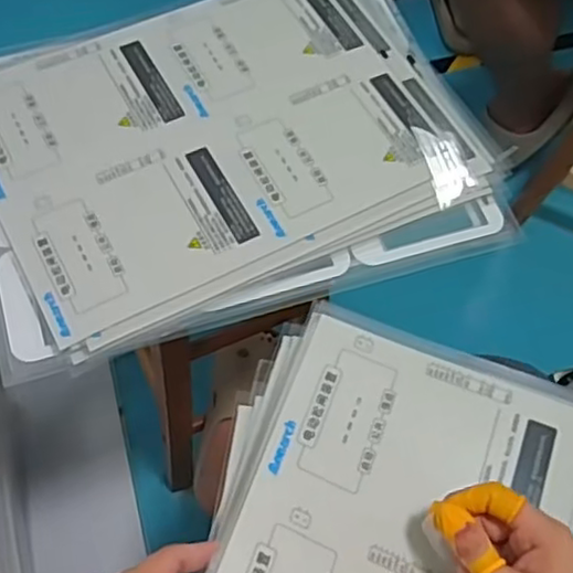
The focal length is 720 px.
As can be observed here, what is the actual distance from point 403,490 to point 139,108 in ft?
1.297

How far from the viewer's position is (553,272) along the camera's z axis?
1414mm

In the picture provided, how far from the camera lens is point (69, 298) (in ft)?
1.819

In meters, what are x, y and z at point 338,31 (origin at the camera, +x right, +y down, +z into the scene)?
(0.049, -0.242, 0.697)

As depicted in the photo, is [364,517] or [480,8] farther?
[480,8]

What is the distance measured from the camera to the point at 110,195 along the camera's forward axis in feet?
1.954

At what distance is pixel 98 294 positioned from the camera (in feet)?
1.824

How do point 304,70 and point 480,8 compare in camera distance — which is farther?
point 480,8

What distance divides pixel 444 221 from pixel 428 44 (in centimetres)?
105.6

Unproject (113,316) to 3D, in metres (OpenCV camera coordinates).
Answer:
(-0.134, 0.023, 0.548)

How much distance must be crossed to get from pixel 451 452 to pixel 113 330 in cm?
26.2

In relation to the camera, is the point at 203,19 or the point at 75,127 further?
the point at 203,19

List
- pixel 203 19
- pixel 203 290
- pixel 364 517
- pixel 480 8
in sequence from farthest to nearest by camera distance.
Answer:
pixel 480 8
pixel 203 19
pixel 203 290
pixel 364 517

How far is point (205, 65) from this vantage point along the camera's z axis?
66.9cm

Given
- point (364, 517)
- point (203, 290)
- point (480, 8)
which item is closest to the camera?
point (364, 517)

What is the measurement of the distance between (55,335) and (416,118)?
0.366 m

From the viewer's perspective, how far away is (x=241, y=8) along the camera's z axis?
2.305ft

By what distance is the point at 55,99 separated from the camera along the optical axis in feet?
2.105

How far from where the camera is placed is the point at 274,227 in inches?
23.23

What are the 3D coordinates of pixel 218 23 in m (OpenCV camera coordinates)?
(-0.066, -0.249, 0.692)

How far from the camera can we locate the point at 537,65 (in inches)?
41.00

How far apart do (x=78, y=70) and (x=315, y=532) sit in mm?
459

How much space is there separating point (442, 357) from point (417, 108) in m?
0.251
